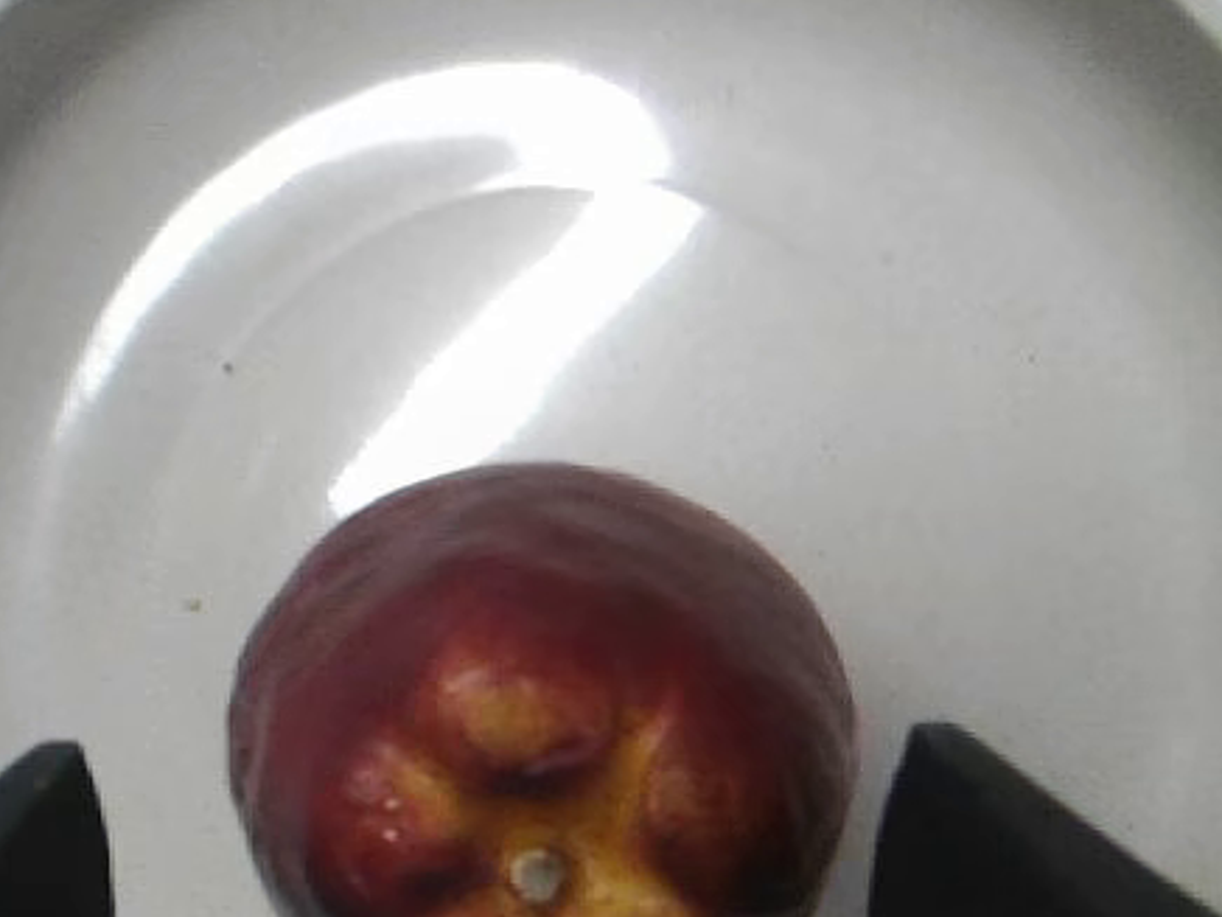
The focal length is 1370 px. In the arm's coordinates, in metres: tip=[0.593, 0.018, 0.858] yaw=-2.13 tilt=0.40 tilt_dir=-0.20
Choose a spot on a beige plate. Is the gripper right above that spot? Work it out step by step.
Beige plate: at (1066, 363)
Spot straight below the gripper: (554, 734)
Error right in the image ≈ 0.062 m
Error up in the image ≈ 0.047 m
Image right, in the arm's axes = (cos(yaw), sin(yaw)) = (cos(-2.13), sin(-2.13)) = (-0.531, -0.848)
Image up, in the arm's axes = (-sin(yaw), cos(yaw)) = (0.848, -0.531)
Move = error right * image right + error up * image up = 0.062 * (-0.531, -0.848) + 0.047 * (0.848, -0.531) = (0.007, -0.078) m
Target = tip + move = (0.593, 0.018) + (0.007, -0.078) = (0.600, -0.060) m
Length of the move = sqrt(0.007^2 + (-0.078)^2) = 0.078 m
Lined up (within 0.02 m)? 0.078 >= 0.02, so no
